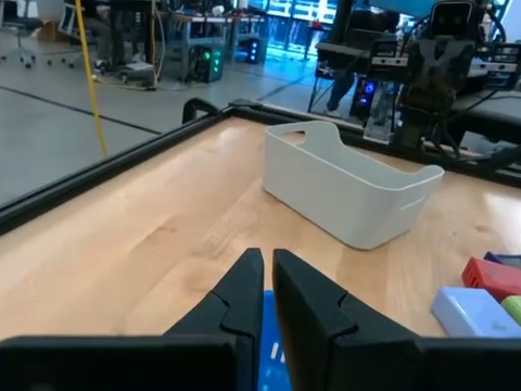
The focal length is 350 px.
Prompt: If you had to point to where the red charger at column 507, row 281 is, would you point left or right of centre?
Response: right

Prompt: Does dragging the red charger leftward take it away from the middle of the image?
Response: no

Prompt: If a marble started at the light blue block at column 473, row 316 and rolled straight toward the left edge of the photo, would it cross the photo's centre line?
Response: yes

